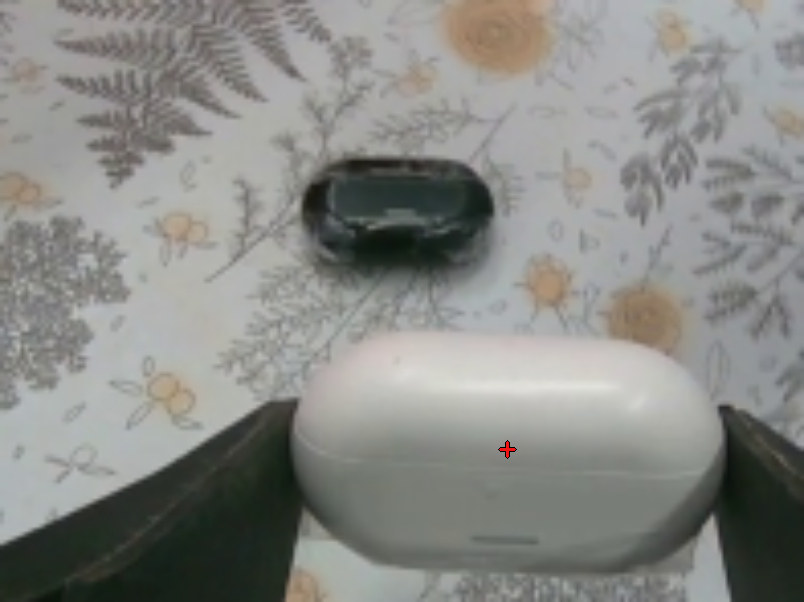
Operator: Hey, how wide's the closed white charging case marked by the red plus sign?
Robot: 1.4 inches.
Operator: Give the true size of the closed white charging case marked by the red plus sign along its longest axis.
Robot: 2.5 inches.
